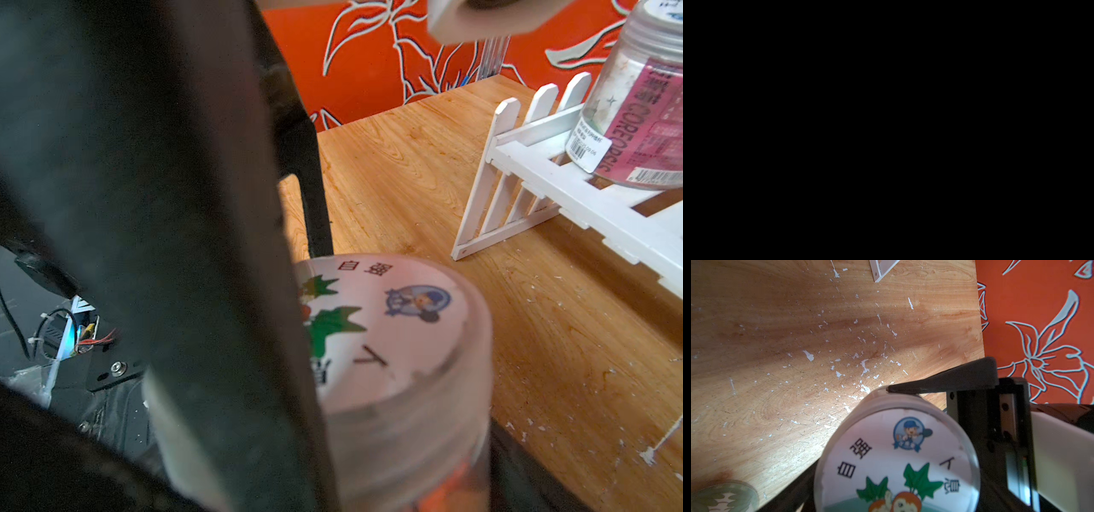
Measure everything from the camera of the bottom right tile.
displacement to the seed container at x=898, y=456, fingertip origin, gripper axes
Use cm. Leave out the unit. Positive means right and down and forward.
[+0.2, -3.0, -1.9]

